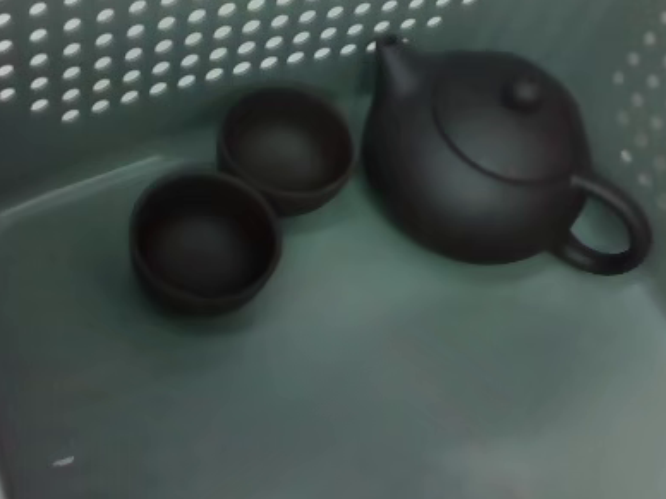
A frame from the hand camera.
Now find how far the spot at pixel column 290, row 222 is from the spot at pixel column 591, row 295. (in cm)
It's about 11 cm.
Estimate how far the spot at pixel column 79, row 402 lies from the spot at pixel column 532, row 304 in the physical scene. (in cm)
About 16 cm, straight-line.
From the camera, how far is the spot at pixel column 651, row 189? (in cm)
That's 37 cm.
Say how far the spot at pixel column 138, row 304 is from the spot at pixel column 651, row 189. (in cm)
Estimated: 18 cm.
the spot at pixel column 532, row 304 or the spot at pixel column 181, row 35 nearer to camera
The spot at pixel column 181, row 35 is nearer.
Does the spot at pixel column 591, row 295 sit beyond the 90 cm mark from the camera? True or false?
False.
